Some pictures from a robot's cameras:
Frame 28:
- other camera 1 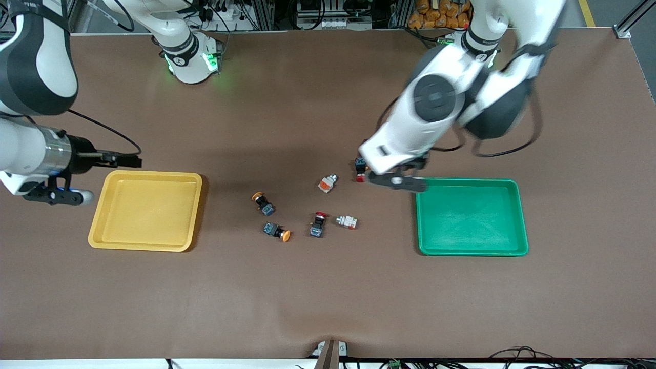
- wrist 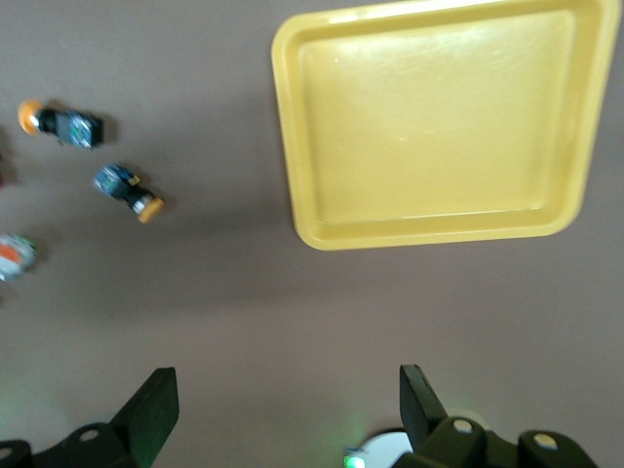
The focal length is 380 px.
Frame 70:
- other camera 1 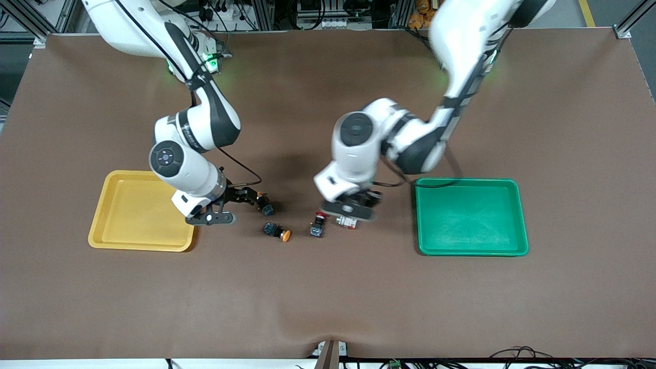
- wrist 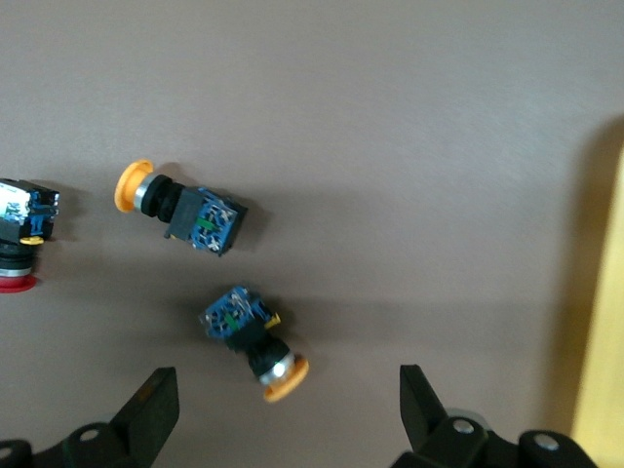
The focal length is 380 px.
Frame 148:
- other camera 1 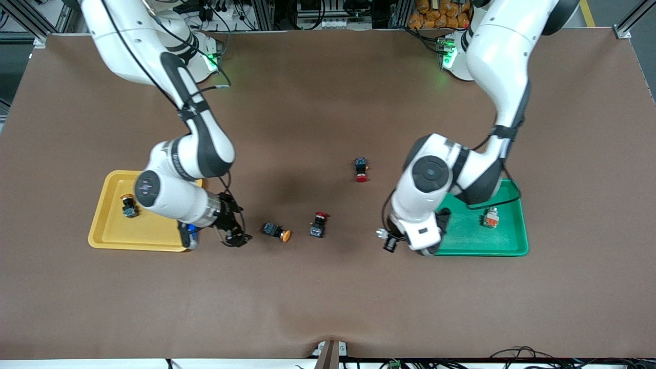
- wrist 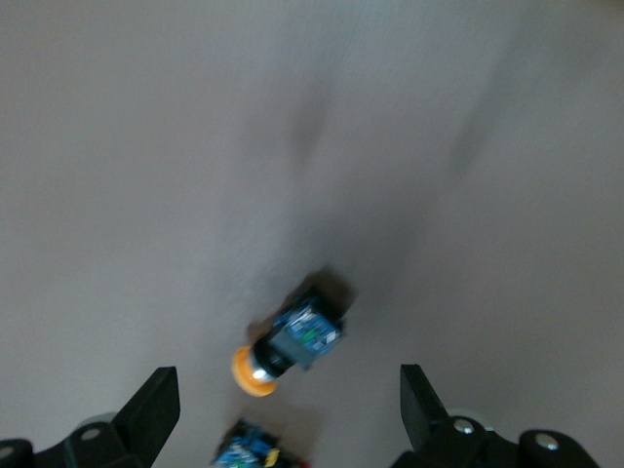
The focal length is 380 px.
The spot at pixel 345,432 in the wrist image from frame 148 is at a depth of 12 in.
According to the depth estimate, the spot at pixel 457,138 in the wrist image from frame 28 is 17 in from the camera.
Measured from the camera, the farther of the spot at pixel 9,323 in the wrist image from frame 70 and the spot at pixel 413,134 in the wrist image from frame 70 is the spot at pixel 9,323 in the wrist image from frame 70.
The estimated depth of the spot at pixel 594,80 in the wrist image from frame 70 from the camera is 9 in.
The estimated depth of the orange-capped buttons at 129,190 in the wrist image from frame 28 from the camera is 18 in.
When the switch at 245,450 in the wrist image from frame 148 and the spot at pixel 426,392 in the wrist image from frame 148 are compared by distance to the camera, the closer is the spot at pixel 426,392 in the wrist image from frame 148.
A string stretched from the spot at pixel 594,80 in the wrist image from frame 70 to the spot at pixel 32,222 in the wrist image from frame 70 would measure 15 in.
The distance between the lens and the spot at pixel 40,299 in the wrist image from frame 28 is 23 in.
